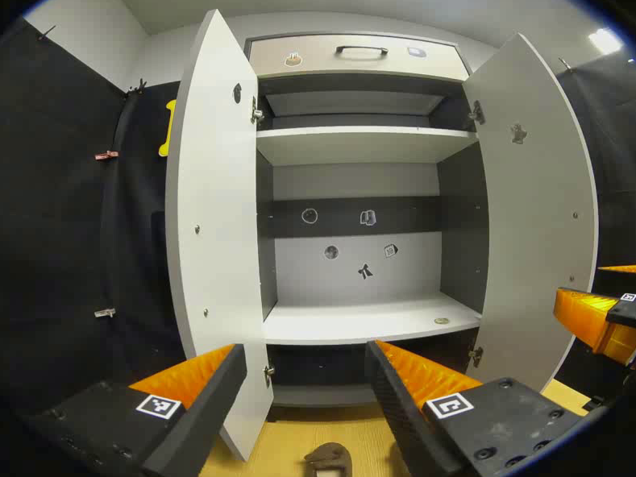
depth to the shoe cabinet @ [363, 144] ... 53.8 cm
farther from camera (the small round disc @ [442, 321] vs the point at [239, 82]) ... the small round disc @ [442, 321]
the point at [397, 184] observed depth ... 71.2 cm
